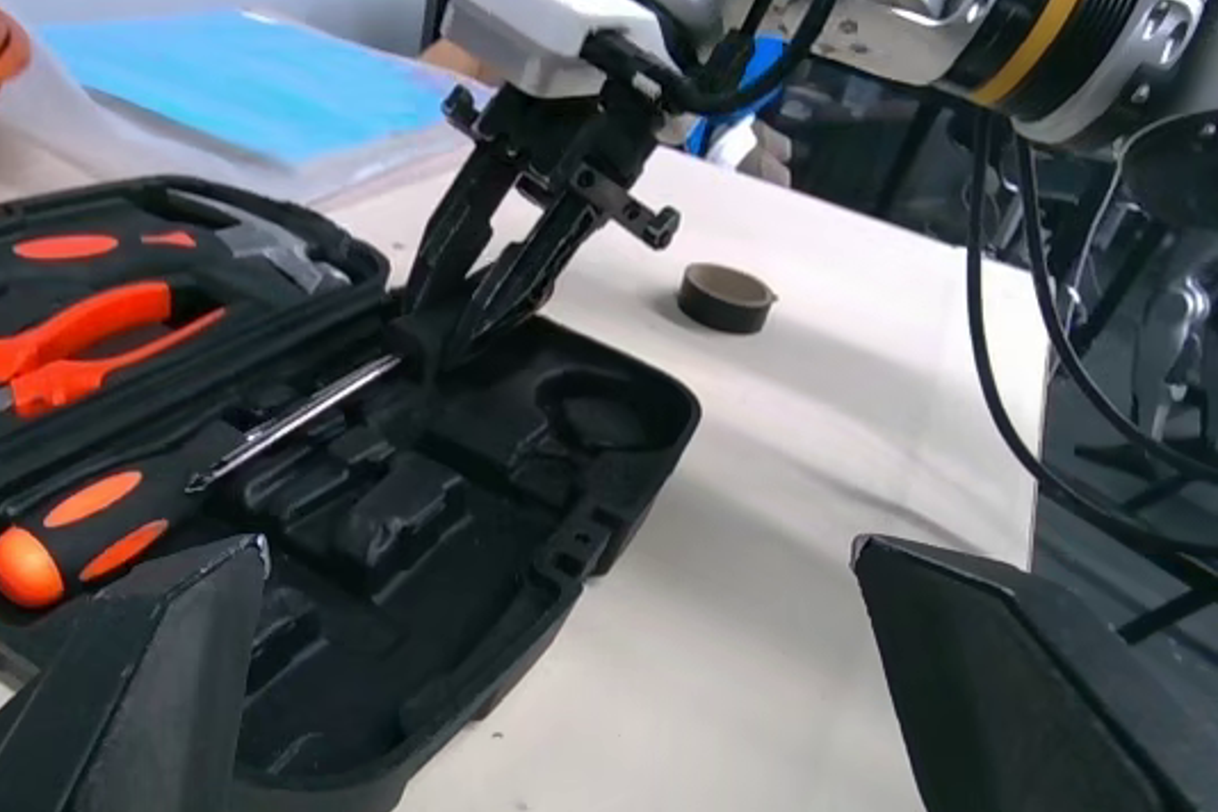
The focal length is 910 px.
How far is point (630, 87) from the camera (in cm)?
26.5
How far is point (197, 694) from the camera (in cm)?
8.0
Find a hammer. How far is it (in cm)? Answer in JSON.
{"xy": [252, 242], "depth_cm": 37.8}
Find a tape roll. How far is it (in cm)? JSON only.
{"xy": [728, 299], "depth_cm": 46.0}
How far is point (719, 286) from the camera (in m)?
0.493
